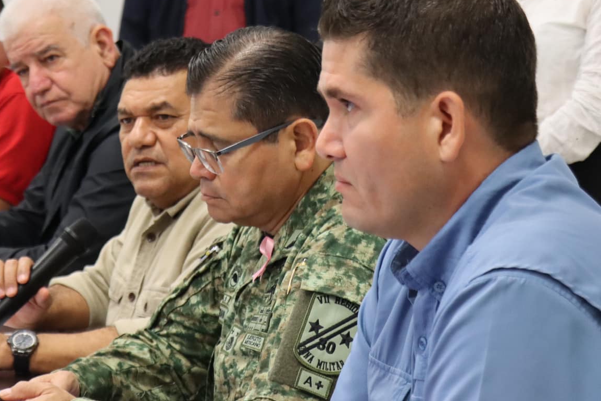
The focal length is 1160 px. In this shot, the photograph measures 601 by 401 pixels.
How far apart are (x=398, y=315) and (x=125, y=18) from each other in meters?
3.85

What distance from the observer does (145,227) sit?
220cm

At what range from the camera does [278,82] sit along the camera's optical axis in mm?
1651

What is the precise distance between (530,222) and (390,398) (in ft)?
0.90

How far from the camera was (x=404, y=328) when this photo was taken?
1.19m

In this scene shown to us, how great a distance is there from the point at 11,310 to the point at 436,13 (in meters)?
1.22

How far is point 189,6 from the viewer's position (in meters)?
4.87

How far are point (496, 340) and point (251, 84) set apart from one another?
0.80 m

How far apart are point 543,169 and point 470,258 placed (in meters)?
0.12

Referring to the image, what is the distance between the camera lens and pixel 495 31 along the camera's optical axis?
1.06 m

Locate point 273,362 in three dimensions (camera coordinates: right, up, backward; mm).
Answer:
(-34, -200, -1447)

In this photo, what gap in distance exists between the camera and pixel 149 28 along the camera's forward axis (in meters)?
4.91

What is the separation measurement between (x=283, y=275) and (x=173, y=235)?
57 cm

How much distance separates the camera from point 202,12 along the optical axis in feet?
15.9

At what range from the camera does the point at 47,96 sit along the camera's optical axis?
108 inches

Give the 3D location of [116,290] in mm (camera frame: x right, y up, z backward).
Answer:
(-359, -176, -2254)

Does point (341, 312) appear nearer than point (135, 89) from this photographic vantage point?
Yes

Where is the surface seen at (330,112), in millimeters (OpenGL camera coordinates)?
(29, 86, -1133)

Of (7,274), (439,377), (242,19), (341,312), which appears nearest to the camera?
(439,377)

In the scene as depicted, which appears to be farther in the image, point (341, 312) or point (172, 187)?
point (172, 187)

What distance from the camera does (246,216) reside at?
1655 millimetres

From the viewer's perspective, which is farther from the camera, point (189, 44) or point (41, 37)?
point (41, 37)

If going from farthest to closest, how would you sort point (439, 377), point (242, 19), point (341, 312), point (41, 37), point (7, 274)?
point (242, 19)
point (41, 37)
point (7, 274)
point (341, 312)
point (439, 377)
